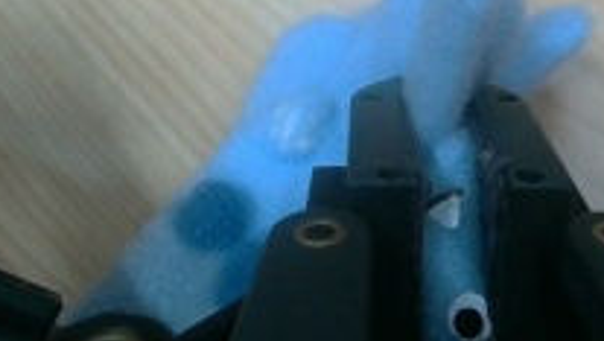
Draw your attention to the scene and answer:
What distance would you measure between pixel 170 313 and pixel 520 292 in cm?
4.5

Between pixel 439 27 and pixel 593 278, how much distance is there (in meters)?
0.042

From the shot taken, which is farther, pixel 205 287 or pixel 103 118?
pixel 103 118

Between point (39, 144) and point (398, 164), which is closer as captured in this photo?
point (398, 164)

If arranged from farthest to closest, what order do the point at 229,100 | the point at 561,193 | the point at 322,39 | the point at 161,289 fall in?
the point at 229,100 > the point at 322,39 > the point at 161,289 > the point at 561,193

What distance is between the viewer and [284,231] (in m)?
0.072

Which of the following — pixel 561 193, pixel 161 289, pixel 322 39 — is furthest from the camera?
pixel 322 39

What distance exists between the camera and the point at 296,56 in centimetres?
11.9

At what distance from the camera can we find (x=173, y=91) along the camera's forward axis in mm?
154

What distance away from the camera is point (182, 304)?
8.9 centimetres

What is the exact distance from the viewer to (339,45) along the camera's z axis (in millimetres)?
117

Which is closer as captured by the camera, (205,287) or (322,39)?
(205,287)

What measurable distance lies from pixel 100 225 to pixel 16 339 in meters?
0.060

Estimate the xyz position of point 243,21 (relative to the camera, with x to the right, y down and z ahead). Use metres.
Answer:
(-0.014, -0.038, 0.159)

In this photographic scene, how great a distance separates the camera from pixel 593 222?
0.068m

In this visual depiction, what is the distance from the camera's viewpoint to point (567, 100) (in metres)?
0.133

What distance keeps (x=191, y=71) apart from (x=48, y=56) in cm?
3.9

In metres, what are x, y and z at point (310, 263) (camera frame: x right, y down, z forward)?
(0.001, 0.009, 0.066)

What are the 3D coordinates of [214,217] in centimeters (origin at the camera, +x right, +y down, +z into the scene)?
(-1.2, 0.6, 9.4)

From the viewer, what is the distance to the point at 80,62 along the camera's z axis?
164mm

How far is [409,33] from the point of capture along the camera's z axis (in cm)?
9.3

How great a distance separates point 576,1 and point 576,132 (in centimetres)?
3.6
